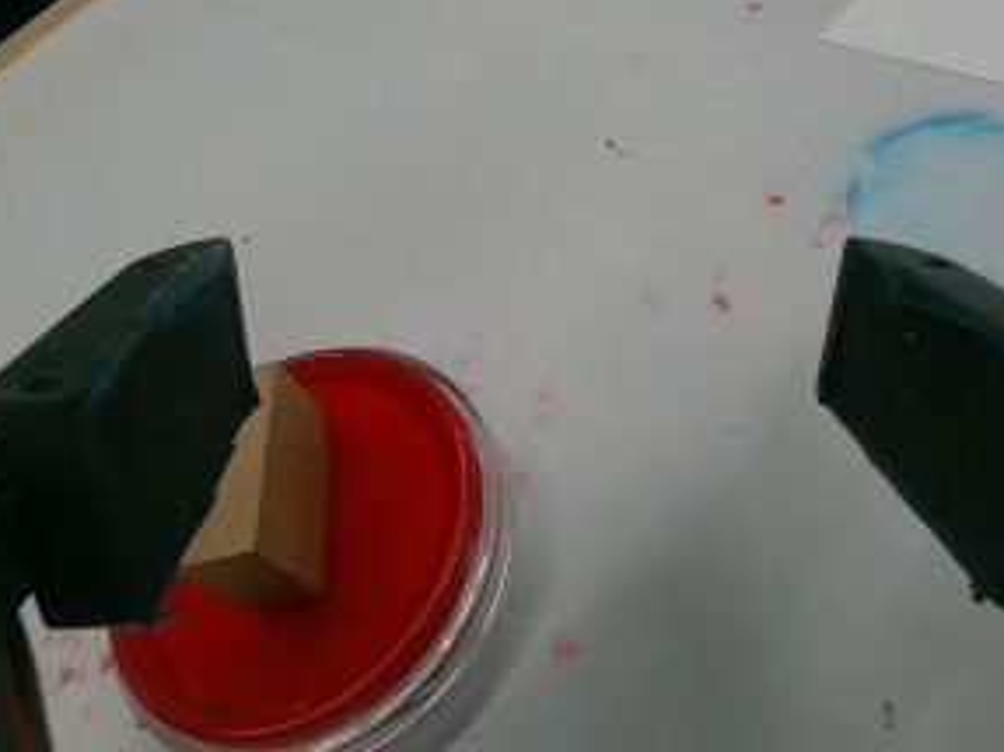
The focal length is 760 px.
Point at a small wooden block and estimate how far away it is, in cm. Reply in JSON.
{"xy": [257, 550], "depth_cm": 11.5}
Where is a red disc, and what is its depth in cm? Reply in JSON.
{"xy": [253, 676], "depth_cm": 12.7}
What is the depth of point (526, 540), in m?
0.140
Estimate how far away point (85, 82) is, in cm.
31.8
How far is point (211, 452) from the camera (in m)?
0.094
